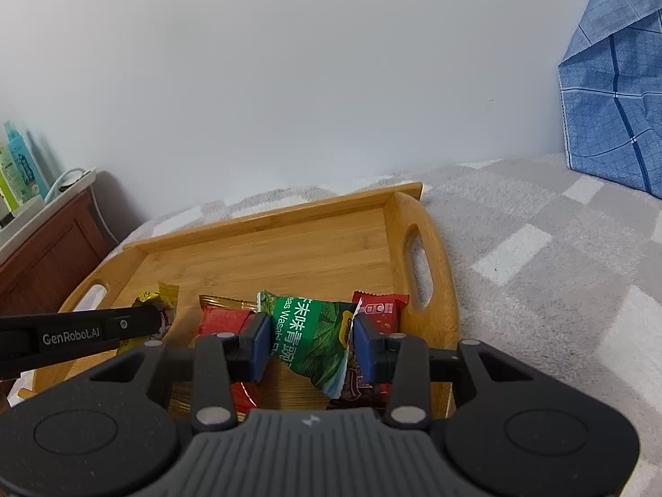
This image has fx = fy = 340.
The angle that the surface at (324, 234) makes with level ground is 4°.
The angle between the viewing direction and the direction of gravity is 58°.
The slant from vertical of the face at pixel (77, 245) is 1°.
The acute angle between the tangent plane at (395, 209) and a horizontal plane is 49°.
